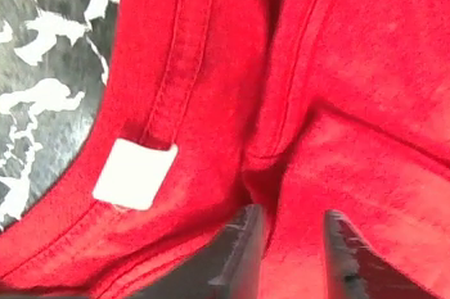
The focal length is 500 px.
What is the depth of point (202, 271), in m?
0.095
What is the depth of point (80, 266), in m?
0.183
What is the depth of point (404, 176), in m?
0.193
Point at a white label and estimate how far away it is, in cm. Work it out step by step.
Position in the image: (136, 172)
Edge pixels: (106, 159), (161, 183)
Span in pixels = √((161 - 106)² + (183 - 159)²) = 60 px
Actual span ≈ 2.0 cm
Depth = focal length · actual span / span in pixels = 500 · 2.0 / 60 = 16.7 cm
